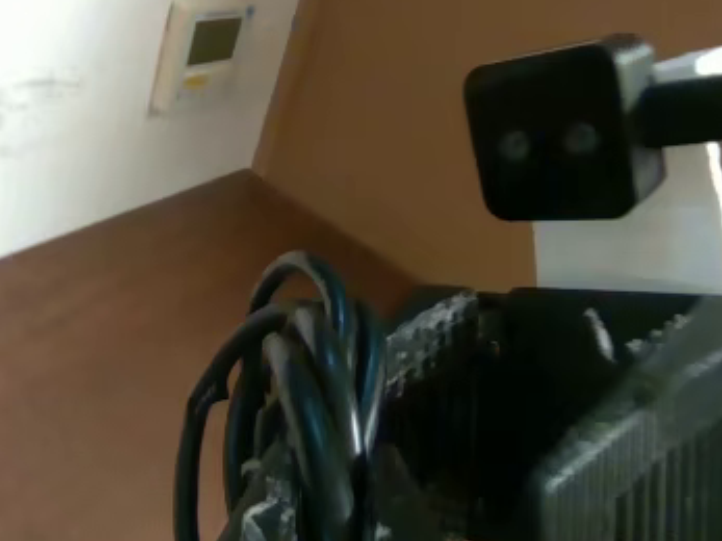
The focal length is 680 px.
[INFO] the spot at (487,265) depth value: 87.0 cm
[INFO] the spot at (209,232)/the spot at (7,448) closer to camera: the spot at (7,448)
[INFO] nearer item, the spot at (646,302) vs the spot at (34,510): the spot at (646,302)
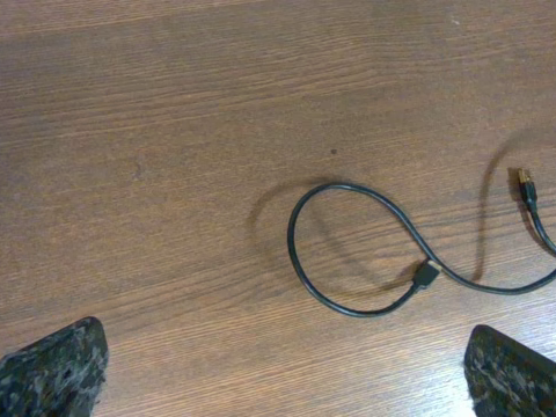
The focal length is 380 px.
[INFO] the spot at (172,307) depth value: 31.6 cm
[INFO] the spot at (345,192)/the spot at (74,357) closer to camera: the spot at (74,357)
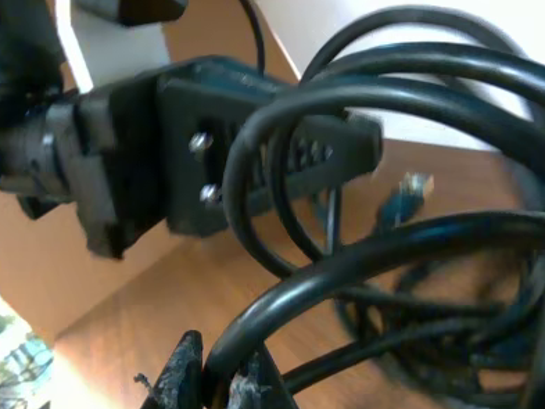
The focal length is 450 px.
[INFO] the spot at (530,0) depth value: 52.4 cm
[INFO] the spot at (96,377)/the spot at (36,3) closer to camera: the spot at (36,3)
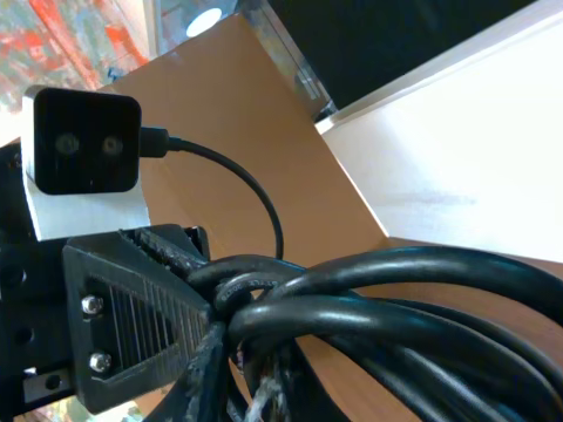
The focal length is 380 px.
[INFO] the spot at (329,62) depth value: 108.7 cm
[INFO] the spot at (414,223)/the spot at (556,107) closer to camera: the spot at (556,107)
